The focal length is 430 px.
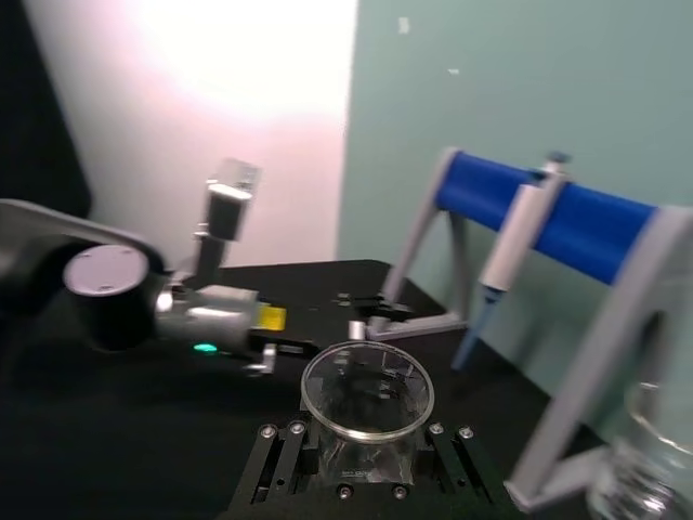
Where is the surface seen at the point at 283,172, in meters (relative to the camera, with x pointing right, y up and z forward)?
(-0.151, 0.218, 1.062)

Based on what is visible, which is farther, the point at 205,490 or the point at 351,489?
the point at 205,490

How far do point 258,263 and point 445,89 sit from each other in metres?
0.663

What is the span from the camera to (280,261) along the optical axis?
116.0cm

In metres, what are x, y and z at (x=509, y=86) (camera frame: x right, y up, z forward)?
(0.223, 0.234, 0.569)

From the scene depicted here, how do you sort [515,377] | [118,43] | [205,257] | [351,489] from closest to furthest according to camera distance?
[351,489] < [205,257] < [515,377] < [118,43]

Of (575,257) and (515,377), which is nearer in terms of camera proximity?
(575,257)

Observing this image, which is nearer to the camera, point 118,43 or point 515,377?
point 515,377

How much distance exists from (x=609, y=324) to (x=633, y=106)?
236mm

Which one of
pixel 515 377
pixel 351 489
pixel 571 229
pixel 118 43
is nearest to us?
pixel 351 489

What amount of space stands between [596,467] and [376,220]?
0.640 m

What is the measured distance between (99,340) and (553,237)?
0.410 m

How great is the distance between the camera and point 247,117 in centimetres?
98.4

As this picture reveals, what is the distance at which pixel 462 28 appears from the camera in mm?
647

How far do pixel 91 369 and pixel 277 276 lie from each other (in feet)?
1.123

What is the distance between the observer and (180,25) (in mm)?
869

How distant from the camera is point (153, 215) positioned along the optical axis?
3.306ft

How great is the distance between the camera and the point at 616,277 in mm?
338

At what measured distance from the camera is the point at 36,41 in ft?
2.505

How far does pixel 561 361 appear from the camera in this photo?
517mm

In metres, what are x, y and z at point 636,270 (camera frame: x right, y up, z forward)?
(0.222, -0.008, 0.320)

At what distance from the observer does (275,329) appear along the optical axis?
0.368m

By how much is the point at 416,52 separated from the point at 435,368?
21.87 inches
